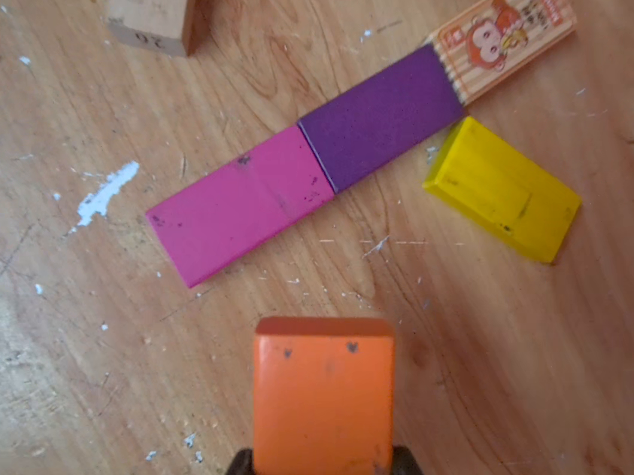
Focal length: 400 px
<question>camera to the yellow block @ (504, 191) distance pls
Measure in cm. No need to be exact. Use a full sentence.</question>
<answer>Measured from the camera, the yellow block @ (504, 191) is 16 centimeters away.</answer>
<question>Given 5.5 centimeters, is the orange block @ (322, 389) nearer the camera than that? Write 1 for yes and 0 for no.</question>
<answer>0</answer>
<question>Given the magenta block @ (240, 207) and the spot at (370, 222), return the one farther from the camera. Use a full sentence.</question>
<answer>Between the magenta block @ (240, 207) and the spot at (370, 222), the object deeper in the scene is the spot at (370, 222).</answer>
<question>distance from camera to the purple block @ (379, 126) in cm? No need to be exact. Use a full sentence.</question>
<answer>Looking through the camera, the purple block @ (379, 126) is about 15 centimeters away.</answer>
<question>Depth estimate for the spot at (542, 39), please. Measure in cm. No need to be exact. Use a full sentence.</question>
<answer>The spot at (542, 39) has a depth from the camera of 16 centimeters.</answer>
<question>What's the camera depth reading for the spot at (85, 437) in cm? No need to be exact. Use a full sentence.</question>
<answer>In camera coordinates, the spot at (85, 437) has a depth of 15 centimeters.</answer>
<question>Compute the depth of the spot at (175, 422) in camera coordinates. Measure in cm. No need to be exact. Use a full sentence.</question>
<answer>From where the picture was taken, the spot at (175, 422) is about 15 centimeters away.</answer>
